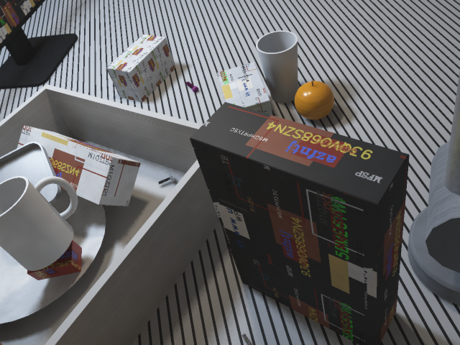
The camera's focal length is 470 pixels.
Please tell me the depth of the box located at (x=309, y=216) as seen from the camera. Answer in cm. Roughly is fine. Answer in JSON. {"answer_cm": 41}
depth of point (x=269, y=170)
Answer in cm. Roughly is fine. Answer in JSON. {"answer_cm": 40}
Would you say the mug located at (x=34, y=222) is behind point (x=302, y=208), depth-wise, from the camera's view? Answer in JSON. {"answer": true}
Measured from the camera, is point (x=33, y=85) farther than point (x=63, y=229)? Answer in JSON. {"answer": true}
